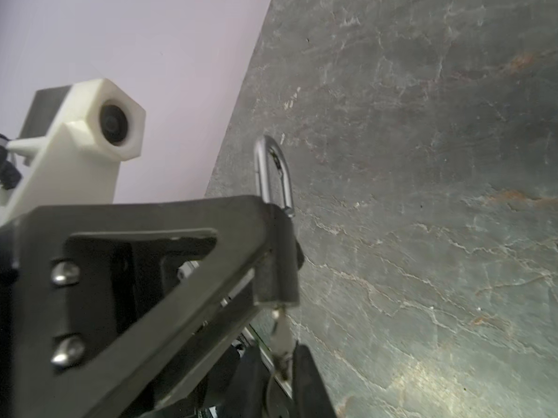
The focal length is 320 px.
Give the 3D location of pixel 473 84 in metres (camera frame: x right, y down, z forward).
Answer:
(0.165, -0.099, 0.263)

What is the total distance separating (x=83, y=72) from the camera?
464mm

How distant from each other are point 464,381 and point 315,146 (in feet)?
0.851

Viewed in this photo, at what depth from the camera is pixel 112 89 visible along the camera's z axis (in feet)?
0.491

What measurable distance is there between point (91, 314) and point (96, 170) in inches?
3.15

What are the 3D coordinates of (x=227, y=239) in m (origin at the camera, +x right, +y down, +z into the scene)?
(-0.015, 0.008, 0.094)

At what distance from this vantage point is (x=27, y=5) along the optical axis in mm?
405

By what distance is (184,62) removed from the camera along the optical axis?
0.537 m

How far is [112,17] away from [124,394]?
536 millimetres

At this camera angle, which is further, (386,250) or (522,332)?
(386,250)

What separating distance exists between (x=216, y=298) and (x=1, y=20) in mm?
532

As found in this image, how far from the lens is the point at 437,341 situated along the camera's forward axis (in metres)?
0.257

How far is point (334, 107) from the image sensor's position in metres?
0.378

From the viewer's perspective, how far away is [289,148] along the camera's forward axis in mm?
428

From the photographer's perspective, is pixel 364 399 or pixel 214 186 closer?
pixel 364 399

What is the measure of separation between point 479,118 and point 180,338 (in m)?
0.274

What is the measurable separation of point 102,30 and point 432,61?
0.464 m

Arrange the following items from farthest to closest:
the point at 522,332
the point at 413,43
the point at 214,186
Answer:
the point at 214,186, the point at 413,43, the point at 522,332

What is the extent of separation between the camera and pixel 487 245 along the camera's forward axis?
0.241 meters

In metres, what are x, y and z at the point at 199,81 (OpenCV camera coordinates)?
(-0.146, -0.221, 0.561)

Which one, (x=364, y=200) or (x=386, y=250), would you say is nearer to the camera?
(x=386, y=250)

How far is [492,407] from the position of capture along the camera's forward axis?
227 millimetres

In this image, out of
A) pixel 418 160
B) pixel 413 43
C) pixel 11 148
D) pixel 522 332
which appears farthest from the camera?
pixel 413 43
